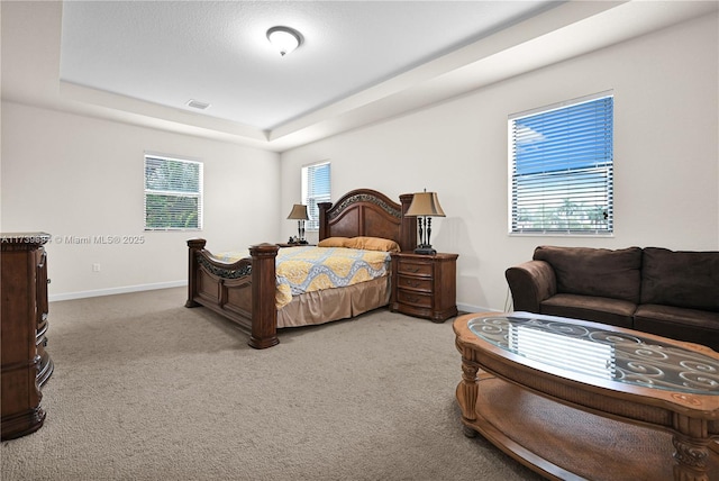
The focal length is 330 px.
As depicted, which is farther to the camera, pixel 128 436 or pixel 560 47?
pixel 560 47

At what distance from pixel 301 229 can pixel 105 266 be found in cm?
306

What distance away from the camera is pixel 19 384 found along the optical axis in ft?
5.35

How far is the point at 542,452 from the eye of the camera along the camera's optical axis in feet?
4.57

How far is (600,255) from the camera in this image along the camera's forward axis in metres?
2.80

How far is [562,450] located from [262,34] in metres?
3.78

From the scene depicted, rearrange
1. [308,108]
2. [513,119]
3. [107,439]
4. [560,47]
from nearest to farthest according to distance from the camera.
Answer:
[107,439]
[560,47]
[513,119]
[308,108]

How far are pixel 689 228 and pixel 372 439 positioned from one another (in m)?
2.96

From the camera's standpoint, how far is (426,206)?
150 inches

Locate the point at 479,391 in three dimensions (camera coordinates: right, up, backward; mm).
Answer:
(674, -851, -1883)

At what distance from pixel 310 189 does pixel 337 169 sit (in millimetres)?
910

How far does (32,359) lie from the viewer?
167 cm

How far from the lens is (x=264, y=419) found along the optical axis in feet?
5.82

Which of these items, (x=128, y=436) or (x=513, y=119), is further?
(x=513, y=119)

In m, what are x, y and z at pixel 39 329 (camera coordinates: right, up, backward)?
(-2.06, -0.58, -2.15)

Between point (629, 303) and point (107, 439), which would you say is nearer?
point (107, 439)

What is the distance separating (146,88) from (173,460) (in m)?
4.52

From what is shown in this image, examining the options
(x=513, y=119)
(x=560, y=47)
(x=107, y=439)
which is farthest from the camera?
(x=513, y=119)

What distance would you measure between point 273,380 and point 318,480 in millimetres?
969

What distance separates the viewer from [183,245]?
578 centimetres

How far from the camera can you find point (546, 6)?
2.78 m

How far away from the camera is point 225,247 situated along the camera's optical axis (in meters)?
6.34

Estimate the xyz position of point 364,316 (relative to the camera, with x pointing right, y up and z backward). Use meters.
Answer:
(0.06, -0.87, -3.85)
